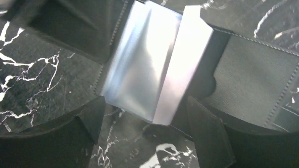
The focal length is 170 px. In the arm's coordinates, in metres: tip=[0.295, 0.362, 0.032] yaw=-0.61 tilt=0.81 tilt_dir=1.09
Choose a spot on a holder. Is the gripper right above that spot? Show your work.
Holder: pixel (257, 80)
Spot straight below the gripper: (145, 99)
Error right in the image ≈ 0.100 m
Error up in the image ≈ 0.016 m
Image right, in the arm's axes = (cos(yaw), sin(yaw)) = (cos(-0.61), sin(-0.61)) = (0.820, -0.573)
Image up, in the arm's axes = (-sin(yaw), cos(yaw)) = (0.573, 0.820)
Move = error right × image right + error up × image up = 0.100 × (0.820, -0.573) + 0.016 × (0.573, 0.820) = (0.091, -0.044) m
New position = tip + move = (0.295, 0.362) + (0.091, -0.044) = (0.386, 0.318) m
Length of the move = √(0.091² + (-0.044)²) = 0.101 m
Lined up (within 0.02 m)? 0.101 ≥ 0.02, so no
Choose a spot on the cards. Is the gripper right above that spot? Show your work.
Cards: pixel (154, 65)
Spot straight below the gripper: (145, 99)
Error right in the image ≈ 0.007 m
Error up in the image ≈ 0.030 m
Image right, in the arm's axes = (cos(yaw), sin(yaw)) = (cos(-0.61), sin(-0.61)) = (0.820, -0.573)
Image up, in the arm's axes = (-sin(yaw), cos(yaw)) = (0.573, 0.820)
Move = error right × image right + error up × image up = 0.007 × (0.820, -0.573) + 0.030 × (0.573, 0.820) = (0.023, 0.021) m
New position = tip + move = (0.295, 0.362) + (0.023, 0.021) = (0.318, 0.383) m
Length of the move = √(0.023² + 0.021²) = 0.031 m
Lined up (within 0.02 m)? 0.031 ≥ 0.02, so no
